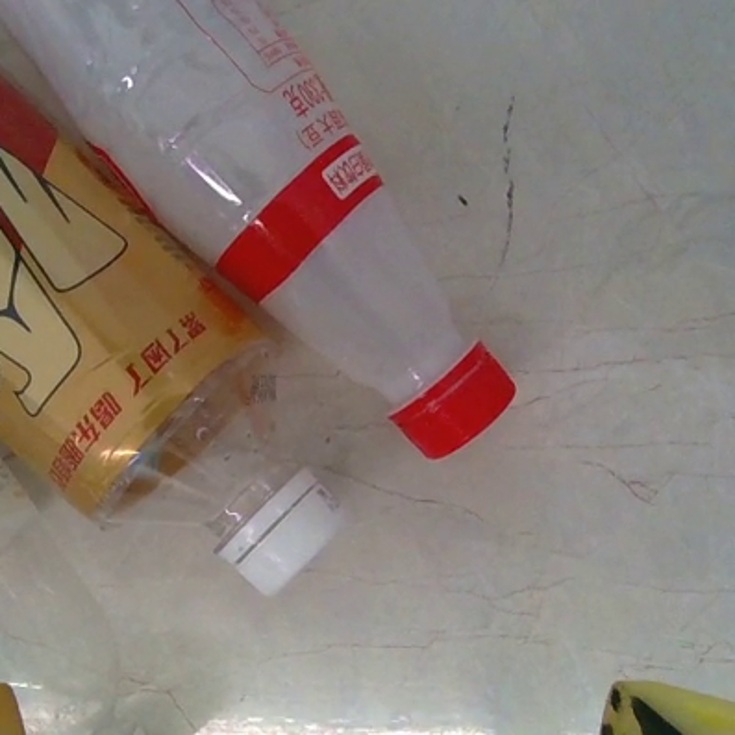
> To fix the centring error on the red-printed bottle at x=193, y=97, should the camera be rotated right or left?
Left.
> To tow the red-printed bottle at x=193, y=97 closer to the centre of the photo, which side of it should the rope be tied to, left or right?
Right.
